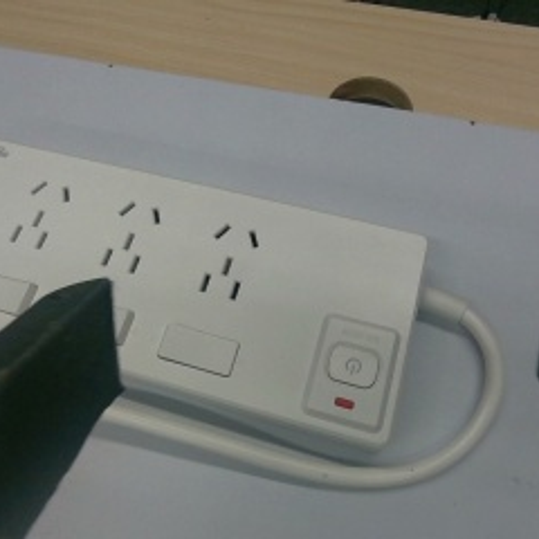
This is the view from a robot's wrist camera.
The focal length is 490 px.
the power button near (353, 362) est. width: 1.8 centimeters
depth of the power button near (353, 362): 17.7 centimeters
